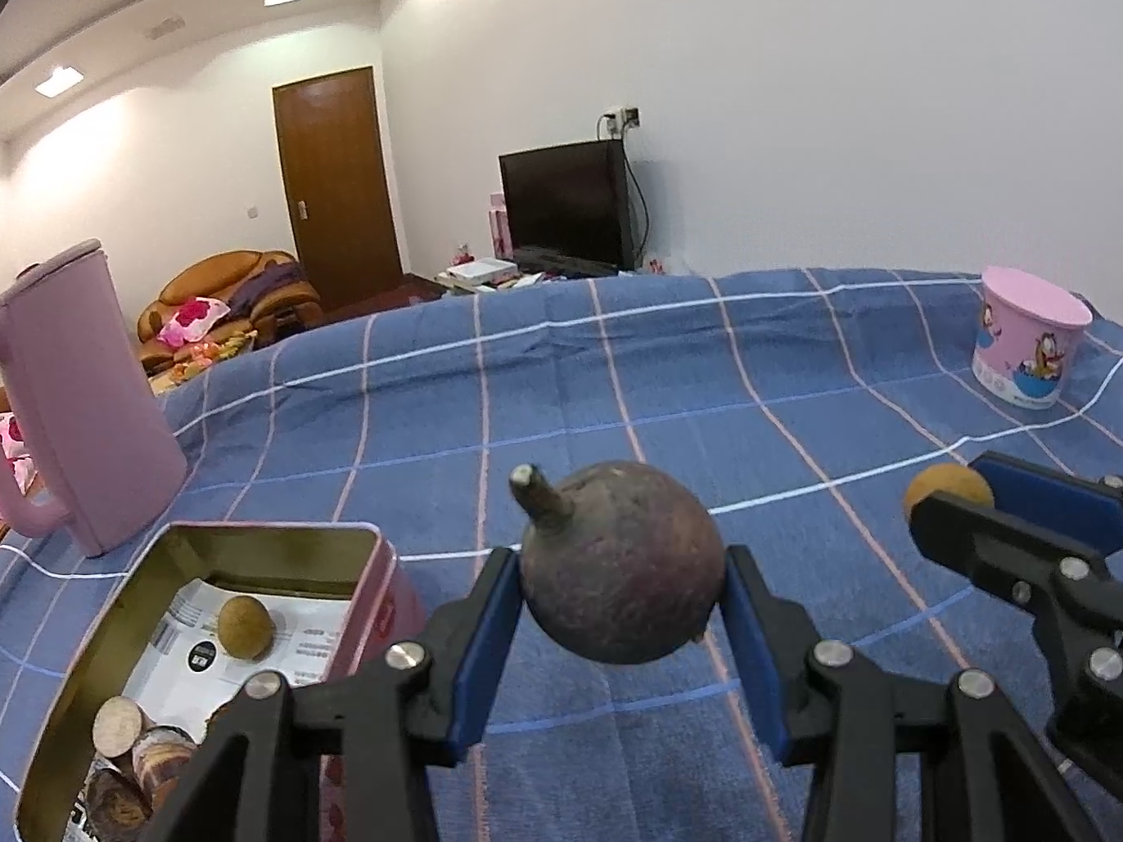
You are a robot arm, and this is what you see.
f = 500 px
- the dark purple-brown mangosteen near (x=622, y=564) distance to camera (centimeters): 9.5
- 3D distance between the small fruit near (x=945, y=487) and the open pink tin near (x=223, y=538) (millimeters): 286
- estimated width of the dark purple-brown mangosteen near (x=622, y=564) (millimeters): 45
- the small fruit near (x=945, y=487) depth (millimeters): 111
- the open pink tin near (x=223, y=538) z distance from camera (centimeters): 18.0
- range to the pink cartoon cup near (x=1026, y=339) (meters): 0.269
